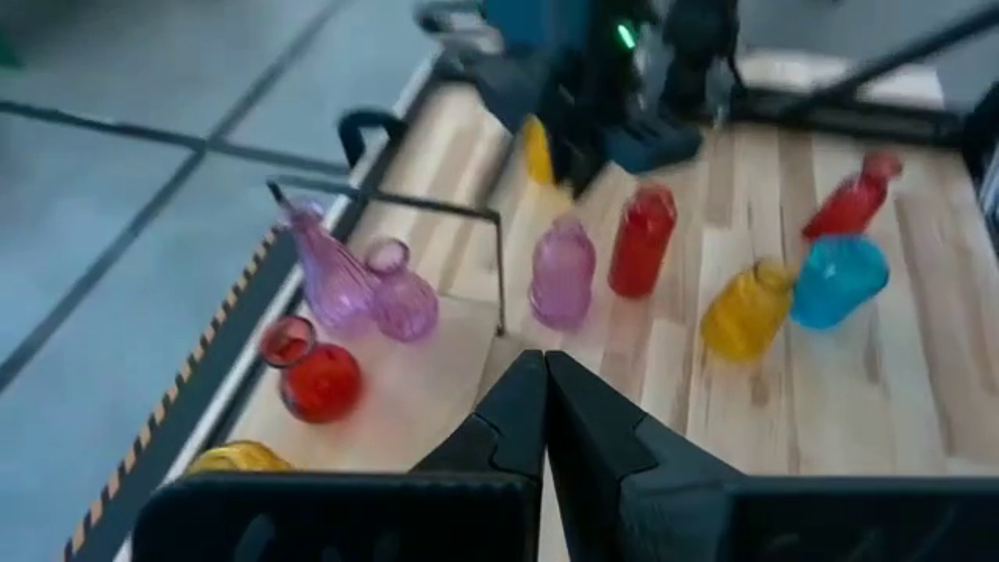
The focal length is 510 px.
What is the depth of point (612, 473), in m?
0.061
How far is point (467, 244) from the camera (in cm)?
60.2
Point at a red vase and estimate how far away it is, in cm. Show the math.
Position in the image: (845, 216)
Edge pixels: (838, 186), (875, 215)
Apparent size = √((875 - 838)² + (215 - 186)²) = 47 px
True size ≈ 4.7 cm
Distance = focal length · true size / apparent size = 510 · 4.7 / 47 = 51.0 cm
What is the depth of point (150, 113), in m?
2.157
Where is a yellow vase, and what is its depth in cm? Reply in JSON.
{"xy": [746, 311], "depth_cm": 45.1}
